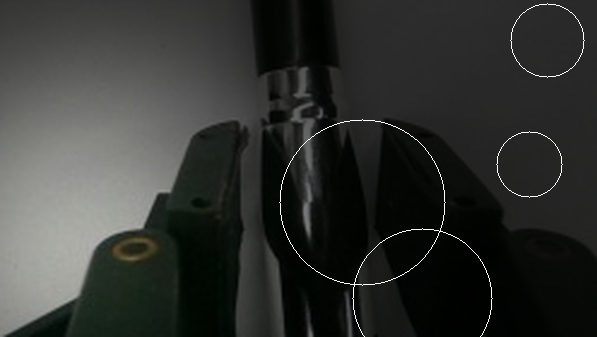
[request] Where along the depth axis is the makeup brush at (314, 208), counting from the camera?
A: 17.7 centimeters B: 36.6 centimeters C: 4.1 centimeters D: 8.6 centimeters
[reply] D
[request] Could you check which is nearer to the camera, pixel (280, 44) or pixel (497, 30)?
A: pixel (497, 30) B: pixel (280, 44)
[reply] B
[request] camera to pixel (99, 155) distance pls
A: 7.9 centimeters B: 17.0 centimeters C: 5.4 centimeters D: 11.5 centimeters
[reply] D
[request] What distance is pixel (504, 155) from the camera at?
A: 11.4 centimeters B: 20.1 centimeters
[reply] A
